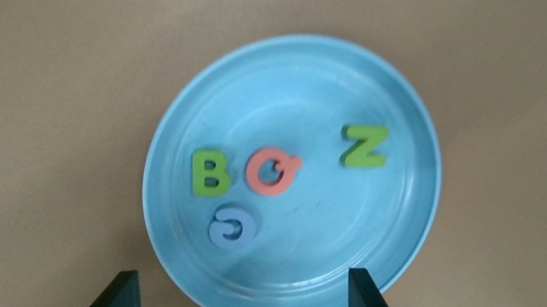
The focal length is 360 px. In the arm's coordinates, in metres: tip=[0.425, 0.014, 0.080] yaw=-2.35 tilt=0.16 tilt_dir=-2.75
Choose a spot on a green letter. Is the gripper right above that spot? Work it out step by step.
Green letter: at (211, 180)
Going straight down, the gripper lands at: (232, 215)
Offset right in the picture ≈ -0.013 m
Offset up in the picture ≈ 0.025 m
Picture right, in the arm's axes = (cos(yaw), sin(yaw)) = (cos(-2.35), sin(-2.35)) = (-0.703, -0.711)
Picture up, in the arm's axes = (-sin(yaw), cos(yaw)) = (0.711, -0.703)
Move = offset right × picture right + offset up × picture up = -0.013 × (-0.703, -0.711) + 0.025 × (0.711, -0.703) = (0.027, -0.008) m
New position = tip + move = (0.425, 0.014) + (0.027, -0.008) = (0.452, 0.006) m
Length of the move = √(0.027² + (-0.008)²) = 0.028 m
Lined up (within 0.02 m)? 0.028 ≥ 0.02, so no
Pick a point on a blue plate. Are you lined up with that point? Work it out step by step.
Blue plate: at (286, 93)
Going straight down, the gripper lands at: (232, 215)
Offset right in the picture ≈ 0.038 m
Offset up in the picture ≈ 0.081 m
Picture right, in the arm's axes = (cos(yaw), sin(yaw)) = (cos(-2.35), sin(-2.35)) = (-0.703, -0.711)
Picture up, in the arm's axes = (-sin(yaw), cos(yaw)) = (0.711, -0.703)
Move = offset right × picture right + offset up × picture up = 0.038 × (-0.703, -0.711) + 0.081 × (0.711, -0.703) = (0.031, -0.084) m
New position = tip + move = (0.425, 0.014) + (0.031, -0.084) = (0.456, -0.070) m
Length of the move = √(0.031² + (-0.084)²) = 0.090 m
Lined up (within 0.02 m)? 0.090 ≥ 0.02, so no
